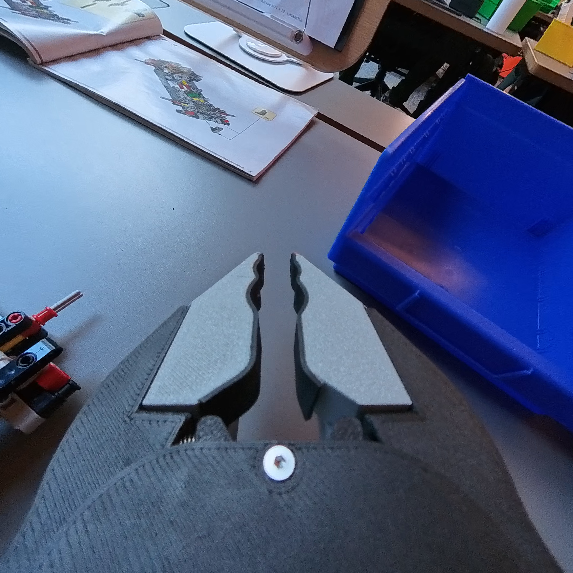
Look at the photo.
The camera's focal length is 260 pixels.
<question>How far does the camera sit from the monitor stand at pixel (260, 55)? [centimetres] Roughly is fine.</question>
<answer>42</answer>
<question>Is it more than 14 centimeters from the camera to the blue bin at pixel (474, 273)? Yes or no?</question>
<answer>yes</answer>
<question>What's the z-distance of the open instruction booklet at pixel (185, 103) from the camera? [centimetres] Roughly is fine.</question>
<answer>30</answer>
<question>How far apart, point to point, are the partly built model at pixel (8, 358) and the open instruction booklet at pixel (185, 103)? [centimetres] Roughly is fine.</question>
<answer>30</answer>
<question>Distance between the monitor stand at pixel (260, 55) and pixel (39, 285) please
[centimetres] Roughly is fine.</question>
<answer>47</answer>
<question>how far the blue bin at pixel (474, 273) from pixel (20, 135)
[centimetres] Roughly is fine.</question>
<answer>44</answer>
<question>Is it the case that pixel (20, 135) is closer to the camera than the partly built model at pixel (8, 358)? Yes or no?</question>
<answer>no</answer>
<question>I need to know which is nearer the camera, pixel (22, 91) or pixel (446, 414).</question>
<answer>pixel (446, 414)</answer>
